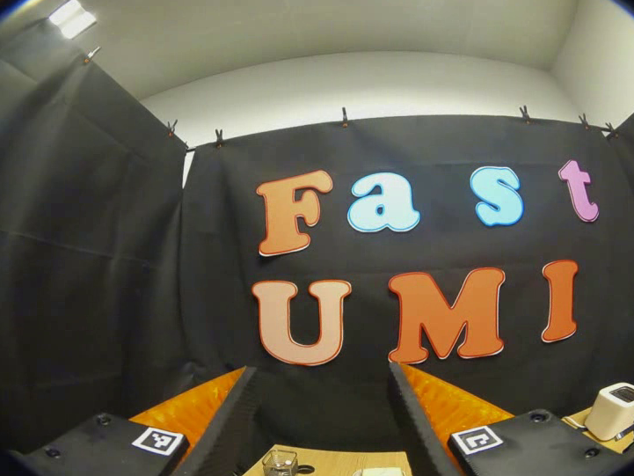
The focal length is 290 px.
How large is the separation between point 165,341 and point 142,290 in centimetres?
18.3

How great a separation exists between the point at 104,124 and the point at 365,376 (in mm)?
982

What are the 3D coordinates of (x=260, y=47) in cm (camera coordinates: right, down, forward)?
(-35.4, -135.6, 133.1)

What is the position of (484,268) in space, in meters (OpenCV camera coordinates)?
(0.387, 0.080, 0.554)

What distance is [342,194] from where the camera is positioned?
70.0cm

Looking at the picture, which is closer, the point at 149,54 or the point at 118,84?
the point at 118,84

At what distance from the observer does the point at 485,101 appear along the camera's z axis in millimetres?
1151

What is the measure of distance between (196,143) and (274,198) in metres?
0.486

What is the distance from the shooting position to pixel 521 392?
19.66 inches

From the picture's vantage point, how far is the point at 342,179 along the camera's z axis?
2.344 feet

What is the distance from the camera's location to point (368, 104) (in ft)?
4.180

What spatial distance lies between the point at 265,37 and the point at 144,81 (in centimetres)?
96.8

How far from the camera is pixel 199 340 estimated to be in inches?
27.84

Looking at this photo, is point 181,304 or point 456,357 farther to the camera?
point 181,304

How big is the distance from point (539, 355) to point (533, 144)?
2.215 feet

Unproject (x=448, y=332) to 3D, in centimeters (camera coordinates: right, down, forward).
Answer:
(30.4, 24.6, 55.6)

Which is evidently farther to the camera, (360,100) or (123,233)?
(360,100)

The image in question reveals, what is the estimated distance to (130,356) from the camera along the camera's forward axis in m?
0.538

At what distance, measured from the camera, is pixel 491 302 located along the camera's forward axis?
541 mm

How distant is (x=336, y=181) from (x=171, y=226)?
0.528 m

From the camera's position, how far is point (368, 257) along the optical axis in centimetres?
63.6
